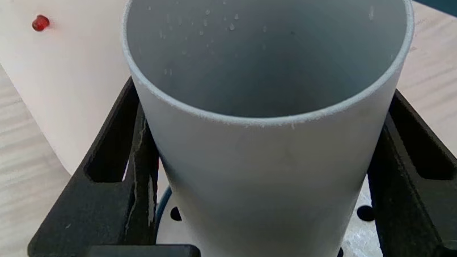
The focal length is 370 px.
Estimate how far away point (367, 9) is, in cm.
9.8
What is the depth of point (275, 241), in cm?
9.5
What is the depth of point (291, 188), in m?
0.078
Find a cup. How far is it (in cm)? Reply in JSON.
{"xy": [269, 21], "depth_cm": 12.5}
